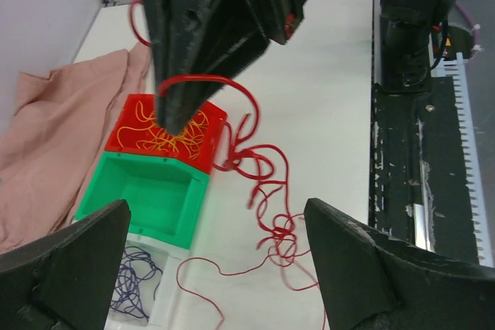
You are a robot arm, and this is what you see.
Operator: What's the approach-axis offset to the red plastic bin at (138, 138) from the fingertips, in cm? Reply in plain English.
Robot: Ignoring sideways offset, the red plastic bin at (138, 138) is ahead of the fingertips along the approach axis by 30.0 centimetres.
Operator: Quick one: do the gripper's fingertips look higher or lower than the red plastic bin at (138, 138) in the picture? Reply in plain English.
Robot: The gripper's fingertips are lower in the picture.
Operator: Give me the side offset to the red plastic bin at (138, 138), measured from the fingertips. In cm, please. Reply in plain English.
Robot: The lateral shift required before the jaws line up with the red plastic bin at (138, 138) is 13.9 centimetres to the left.
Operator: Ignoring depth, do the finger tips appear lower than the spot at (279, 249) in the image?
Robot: No.
